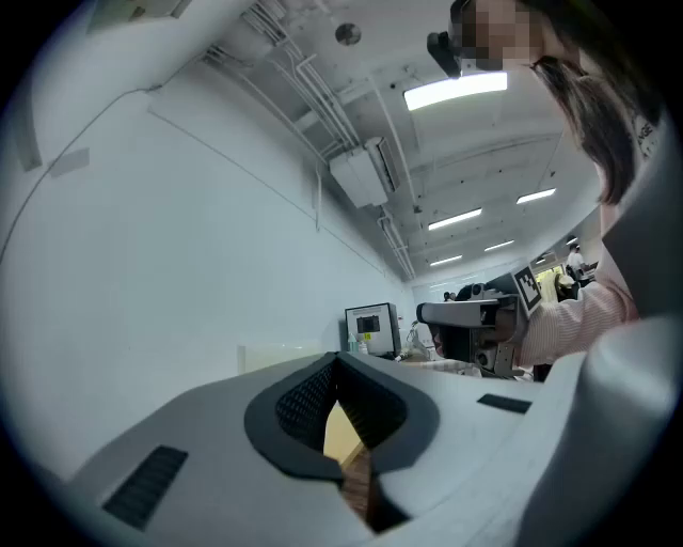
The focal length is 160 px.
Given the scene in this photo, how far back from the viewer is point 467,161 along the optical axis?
2358 mm

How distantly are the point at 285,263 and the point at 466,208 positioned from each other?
5088mm

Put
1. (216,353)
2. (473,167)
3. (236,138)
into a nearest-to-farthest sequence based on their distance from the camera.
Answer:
(216,353) < (236,138) < (473,167)

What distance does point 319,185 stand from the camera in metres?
1.633

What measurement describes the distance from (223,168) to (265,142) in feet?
1.935

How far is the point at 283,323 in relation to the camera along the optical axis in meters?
0.938

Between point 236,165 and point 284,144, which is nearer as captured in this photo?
point 236,165

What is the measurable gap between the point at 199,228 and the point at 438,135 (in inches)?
123.75

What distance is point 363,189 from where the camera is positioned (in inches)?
80.04

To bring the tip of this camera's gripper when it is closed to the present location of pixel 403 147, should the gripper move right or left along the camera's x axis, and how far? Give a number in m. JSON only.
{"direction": "right", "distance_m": 0.978}

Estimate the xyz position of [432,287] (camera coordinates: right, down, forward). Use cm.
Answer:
(363.3, 59.0, 585.1)

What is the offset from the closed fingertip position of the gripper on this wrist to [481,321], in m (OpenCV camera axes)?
(0.154, 0.002, 0.036)

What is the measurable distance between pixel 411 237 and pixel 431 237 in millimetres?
836

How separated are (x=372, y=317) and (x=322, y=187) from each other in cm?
167.4

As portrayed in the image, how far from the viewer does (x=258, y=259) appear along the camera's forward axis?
882 mm

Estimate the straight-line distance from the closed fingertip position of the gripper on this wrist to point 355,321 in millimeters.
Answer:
1290

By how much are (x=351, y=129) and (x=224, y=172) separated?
1468 millimetres

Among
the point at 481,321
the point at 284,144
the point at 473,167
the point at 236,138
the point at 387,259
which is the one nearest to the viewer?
the point at 481,321

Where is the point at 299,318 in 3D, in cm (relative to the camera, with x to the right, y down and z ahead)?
(-28.6, 31.7, 106.8)

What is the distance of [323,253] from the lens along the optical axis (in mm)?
1544

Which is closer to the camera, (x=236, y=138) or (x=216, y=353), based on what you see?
(x=216, y=353)

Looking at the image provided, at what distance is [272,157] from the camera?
3.713 ft

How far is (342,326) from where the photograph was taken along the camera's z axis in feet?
5.037

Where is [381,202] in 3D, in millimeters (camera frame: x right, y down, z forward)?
(613, -1066, 2275)

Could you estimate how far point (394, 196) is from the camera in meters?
3.187

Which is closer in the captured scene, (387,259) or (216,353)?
(216,353)

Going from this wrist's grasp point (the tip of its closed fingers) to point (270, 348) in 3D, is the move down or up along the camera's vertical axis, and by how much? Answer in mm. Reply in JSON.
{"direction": "down", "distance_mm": 120}
